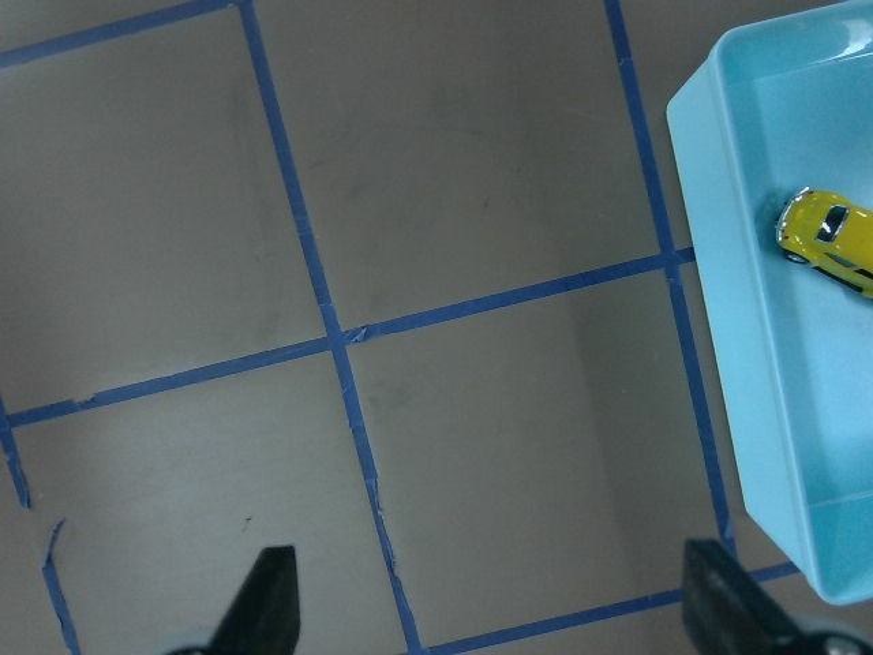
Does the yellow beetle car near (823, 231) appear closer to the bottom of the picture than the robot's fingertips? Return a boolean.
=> false
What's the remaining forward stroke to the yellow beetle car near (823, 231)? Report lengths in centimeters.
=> 25.3 centimeters
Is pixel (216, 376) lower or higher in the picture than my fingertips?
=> higher
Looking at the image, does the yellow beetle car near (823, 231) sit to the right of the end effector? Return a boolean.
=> true
